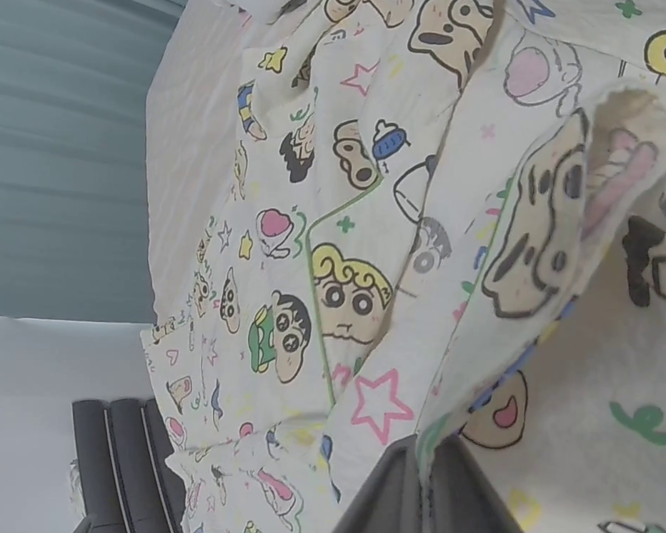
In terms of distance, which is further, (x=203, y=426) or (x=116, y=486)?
(x=116, y=486)

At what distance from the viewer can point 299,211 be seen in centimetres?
24.2

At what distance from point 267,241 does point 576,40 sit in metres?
0.209

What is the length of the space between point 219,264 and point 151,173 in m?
0.561

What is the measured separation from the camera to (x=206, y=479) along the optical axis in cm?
33.2

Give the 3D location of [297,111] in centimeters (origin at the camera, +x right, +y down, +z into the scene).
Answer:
(-2.9, -11.3, 26.3)

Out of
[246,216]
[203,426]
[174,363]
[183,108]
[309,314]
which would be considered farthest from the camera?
[183,108]

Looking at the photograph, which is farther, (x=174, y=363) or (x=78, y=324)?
(x=78, y=324)

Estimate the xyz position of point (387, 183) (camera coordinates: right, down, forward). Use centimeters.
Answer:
(2.4, -3.8, 16.6)

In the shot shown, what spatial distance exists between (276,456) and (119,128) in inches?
62.27

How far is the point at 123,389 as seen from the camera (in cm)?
177.8

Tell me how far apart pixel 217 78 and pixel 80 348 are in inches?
74.97

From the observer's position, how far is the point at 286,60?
0.783 ft

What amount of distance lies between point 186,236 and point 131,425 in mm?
1645

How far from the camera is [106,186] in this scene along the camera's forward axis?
60.53 inches

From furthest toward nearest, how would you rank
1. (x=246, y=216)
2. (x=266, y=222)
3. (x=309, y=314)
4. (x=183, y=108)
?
(x=183, y=108)
(x=246, y=216)
(x=266, y=222)
(x=309, y=314)

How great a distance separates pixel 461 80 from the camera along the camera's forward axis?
139mm

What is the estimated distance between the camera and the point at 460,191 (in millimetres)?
144

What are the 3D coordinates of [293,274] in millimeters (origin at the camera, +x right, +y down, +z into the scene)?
(-23, 4, 221)

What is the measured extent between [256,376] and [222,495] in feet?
0.419

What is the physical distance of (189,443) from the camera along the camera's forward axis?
41.6cm

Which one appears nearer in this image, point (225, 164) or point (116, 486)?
point (225, 164)

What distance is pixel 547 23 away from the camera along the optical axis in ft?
0.343
